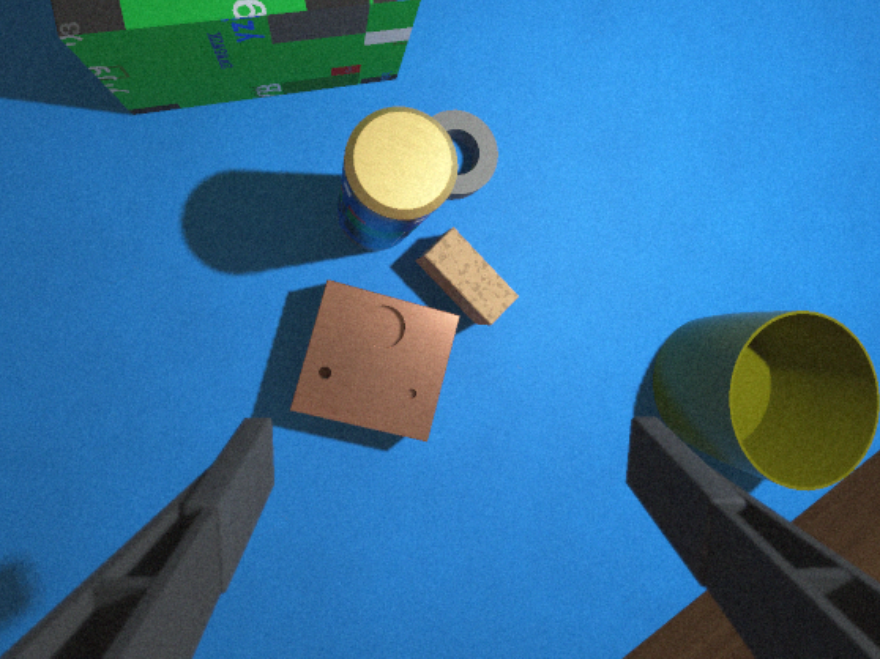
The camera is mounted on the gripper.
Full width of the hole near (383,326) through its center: 2.7 cm
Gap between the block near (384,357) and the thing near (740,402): 16.4 cm
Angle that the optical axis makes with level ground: 78 degrees
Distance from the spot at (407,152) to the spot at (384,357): 13.7 cm
